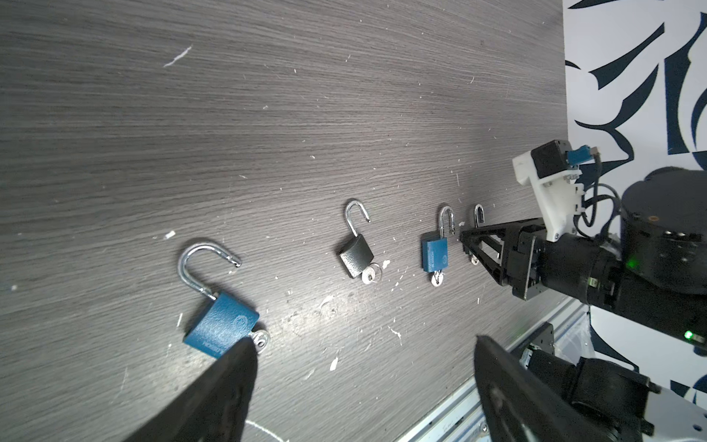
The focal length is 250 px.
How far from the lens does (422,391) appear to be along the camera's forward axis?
307mm

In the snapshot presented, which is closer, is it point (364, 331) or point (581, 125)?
point (364, 331)

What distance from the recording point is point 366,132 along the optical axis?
258 mm

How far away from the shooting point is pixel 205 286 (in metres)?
0.18

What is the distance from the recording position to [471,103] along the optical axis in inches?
13.86

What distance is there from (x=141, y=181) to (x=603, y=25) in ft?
2.66

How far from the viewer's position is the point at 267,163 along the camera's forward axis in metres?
0.21

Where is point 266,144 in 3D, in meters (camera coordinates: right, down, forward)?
(-0.080, -0.053, 0.206)

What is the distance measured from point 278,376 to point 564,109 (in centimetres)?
67.5

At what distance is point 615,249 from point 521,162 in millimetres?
109

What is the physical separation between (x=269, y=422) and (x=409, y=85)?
0.34m

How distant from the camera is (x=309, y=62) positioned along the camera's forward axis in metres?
0.23

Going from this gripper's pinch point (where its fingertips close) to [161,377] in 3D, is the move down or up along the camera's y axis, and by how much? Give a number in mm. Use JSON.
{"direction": "down", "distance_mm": 57}

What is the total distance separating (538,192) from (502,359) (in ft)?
0.74

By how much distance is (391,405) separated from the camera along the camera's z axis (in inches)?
11.10

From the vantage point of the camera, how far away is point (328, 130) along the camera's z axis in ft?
0.77

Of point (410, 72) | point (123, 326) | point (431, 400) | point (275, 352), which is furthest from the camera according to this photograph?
point (431, 400)

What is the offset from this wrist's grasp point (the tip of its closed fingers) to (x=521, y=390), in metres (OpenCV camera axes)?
(0.048, 0.000, -0.020)

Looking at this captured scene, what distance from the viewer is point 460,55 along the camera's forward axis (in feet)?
1.11

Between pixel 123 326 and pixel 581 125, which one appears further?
pixel 581 125

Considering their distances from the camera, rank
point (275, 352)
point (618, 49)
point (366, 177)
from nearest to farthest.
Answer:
1. point (275, 352)
2. point (366, 177)
3. point (618, 49)

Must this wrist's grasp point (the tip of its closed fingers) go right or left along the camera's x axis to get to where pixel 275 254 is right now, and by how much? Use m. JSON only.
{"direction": "left", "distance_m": 0.073}

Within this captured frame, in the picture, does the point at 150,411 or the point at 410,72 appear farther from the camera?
the point at 410,72

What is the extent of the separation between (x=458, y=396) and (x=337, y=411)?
0.639 ft

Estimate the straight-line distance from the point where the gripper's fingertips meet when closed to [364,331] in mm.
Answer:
181

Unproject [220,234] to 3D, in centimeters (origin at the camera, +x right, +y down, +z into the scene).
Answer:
(-10.9, 1.6, 18.9)

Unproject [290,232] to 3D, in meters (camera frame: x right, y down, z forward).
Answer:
(-0.063, 0.017, 0.218)
